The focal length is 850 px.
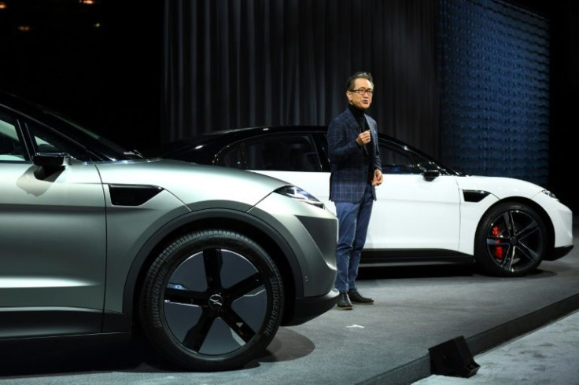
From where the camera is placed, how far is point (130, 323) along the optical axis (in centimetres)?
417

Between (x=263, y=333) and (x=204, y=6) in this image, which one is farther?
(x=204, y=6)

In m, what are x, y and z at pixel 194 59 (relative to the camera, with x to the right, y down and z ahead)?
(-1.23, -1.73, 11.02)

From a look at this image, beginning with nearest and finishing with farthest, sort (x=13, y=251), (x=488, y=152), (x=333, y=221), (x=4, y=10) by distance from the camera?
(x=13, y=251)
(x=333, y=221)
(x=4, y=10)
(x=488, y=152)

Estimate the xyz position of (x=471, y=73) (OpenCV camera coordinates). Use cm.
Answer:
(343, -225, 1597)

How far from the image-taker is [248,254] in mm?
4309

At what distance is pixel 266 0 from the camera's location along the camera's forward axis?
38.4 feet

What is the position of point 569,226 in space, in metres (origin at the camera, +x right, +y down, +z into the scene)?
(2.73, 0.33, 8.27)

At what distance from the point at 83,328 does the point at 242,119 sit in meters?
7.60

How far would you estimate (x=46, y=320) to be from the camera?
13.0 feet

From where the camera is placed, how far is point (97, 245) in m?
4.04

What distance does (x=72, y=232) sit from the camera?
3996 millimetres

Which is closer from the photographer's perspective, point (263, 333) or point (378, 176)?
point (263, 333)

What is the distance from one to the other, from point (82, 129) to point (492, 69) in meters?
13.3

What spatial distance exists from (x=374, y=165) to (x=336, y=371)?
2.23 meters

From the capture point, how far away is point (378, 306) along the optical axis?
6.49 m

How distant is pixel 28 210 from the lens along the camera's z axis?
3934 millimetres

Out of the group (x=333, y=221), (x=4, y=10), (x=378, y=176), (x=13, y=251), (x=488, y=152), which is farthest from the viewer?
(x=488, y=152)

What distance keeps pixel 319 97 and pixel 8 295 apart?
893 centimetres

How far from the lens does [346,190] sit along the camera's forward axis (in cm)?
615

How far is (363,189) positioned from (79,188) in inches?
103

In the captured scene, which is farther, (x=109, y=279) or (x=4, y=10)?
(x=4, y=10)

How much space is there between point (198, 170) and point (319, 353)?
130 cm
